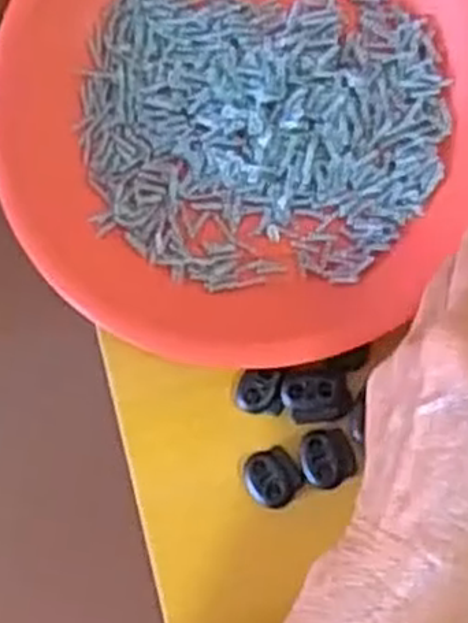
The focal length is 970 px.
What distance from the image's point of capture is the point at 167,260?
373 mm

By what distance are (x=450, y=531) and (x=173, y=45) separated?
0.221m

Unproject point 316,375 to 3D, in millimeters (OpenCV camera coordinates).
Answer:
(30, 23, 345)

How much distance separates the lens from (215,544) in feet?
1.157

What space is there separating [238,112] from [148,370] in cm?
10.2

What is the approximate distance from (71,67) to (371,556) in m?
0.224

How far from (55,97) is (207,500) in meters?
0.164

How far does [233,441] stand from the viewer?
0.359 m

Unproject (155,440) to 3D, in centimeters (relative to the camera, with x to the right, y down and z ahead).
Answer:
(-3.0, 4.9, 36.3)

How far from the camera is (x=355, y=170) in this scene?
36.6cm

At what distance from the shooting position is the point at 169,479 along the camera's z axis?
0.360 metres

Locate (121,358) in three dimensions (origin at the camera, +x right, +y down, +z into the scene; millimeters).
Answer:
(-43, 18, 371)

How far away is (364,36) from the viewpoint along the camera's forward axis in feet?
1.239

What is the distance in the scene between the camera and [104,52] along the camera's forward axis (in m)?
0.392

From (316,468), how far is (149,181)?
127mm

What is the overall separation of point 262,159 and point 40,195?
0.084m

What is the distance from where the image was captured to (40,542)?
88.2cm

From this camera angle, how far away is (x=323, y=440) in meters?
0.355
